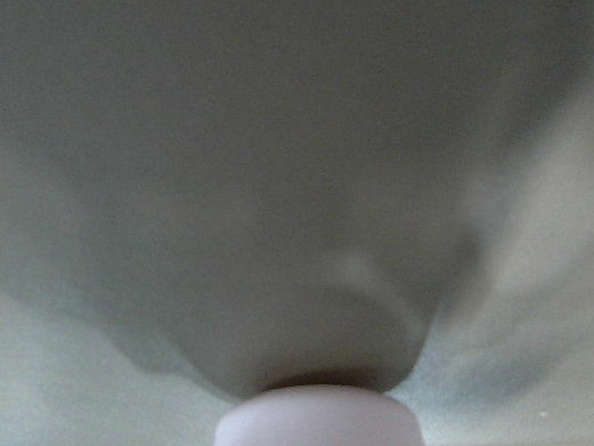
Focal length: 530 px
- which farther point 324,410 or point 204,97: Point 324,410.
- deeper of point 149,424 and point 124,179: Point 149,424.
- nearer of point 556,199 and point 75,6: Point 75,6.
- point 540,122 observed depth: 72 mm.
